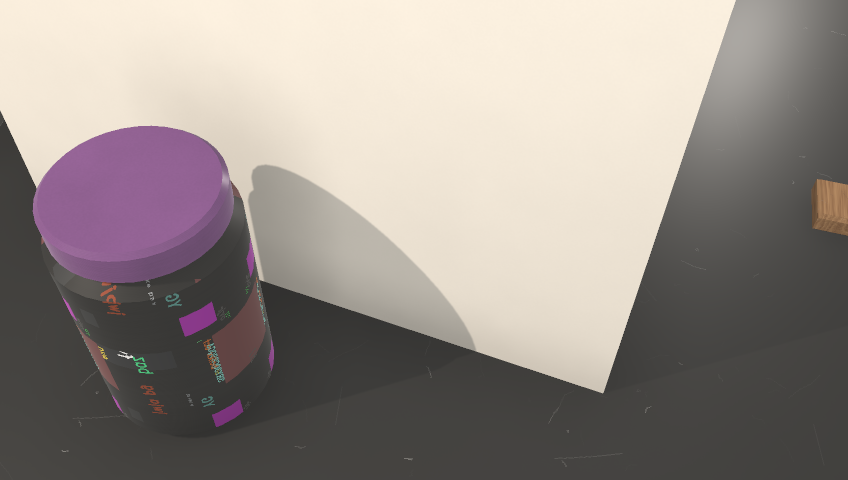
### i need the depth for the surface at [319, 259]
15.0 inches.

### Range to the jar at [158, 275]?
11.0 inches.

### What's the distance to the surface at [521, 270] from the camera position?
13.1 inches.

